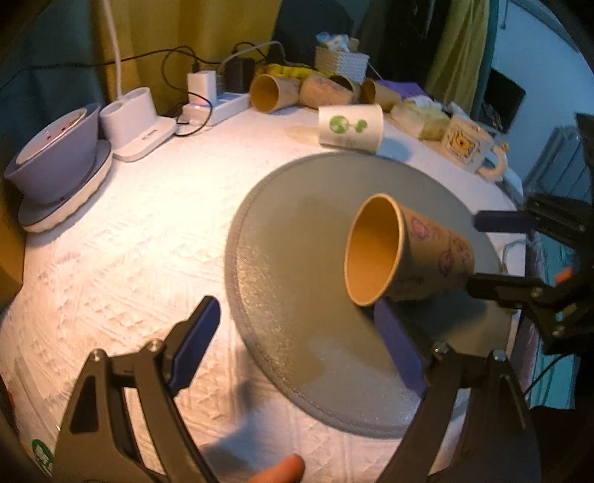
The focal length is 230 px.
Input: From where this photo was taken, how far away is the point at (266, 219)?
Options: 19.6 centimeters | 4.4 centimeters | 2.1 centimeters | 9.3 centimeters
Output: 19.6 centimeters
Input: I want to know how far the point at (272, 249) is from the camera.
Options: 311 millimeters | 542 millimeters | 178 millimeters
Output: 178 millimeters
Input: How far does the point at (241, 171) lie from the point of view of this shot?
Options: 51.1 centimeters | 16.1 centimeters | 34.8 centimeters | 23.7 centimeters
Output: 23.7 centimeters
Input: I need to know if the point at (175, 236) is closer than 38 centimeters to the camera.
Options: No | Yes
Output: Yes
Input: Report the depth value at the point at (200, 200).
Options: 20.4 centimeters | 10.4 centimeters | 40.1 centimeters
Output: 20.4 centimeters
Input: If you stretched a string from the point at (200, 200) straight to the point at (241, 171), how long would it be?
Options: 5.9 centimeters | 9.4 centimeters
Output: 5.9 centimeters
